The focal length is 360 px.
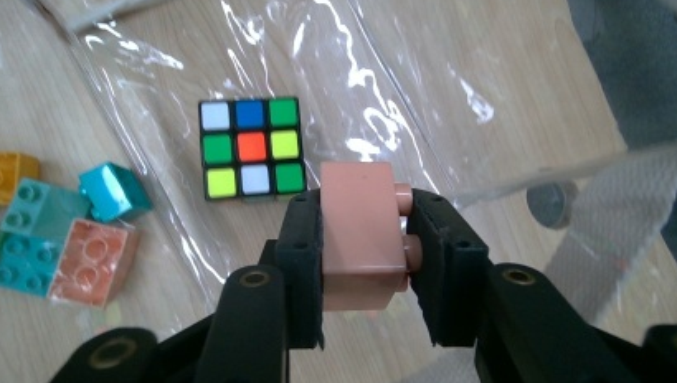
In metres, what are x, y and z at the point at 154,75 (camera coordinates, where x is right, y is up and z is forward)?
(-0.127, 0.080, 0.247)

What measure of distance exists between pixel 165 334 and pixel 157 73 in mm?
177

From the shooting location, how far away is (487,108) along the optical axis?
290mm

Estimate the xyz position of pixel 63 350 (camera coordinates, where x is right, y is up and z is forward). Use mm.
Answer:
(-174, -101, 224)

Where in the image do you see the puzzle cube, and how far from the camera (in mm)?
(251,147), 197 mm

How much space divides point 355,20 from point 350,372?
0.260 metres

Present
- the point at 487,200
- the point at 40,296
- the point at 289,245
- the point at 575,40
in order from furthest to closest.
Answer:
the point at 575,40, the point at 487,200, the point at 40,296, the point at 289,245

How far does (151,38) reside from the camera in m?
0.248

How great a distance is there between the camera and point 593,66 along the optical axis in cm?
31.1

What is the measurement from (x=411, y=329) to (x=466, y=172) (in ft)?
0.415

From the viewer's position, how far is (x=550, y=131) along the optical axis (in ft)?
0.978

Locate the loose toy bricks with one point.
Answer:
[61, 235]

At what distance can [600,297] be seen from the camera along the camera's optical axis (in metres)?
0.101

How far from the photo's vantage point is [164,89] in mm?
247

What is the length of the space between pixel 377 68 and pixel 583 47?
0.617 feet

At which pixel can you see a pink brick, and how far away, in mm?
(362,235), 91 mm

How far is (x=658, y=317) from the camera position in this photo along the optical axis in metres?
0.301

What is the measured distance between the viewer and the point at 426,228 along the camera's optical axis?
86mm

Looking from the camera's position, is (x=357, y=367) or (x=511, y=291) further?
(x=357, y=367)

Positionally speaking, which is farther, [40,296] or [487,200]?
[487,200]
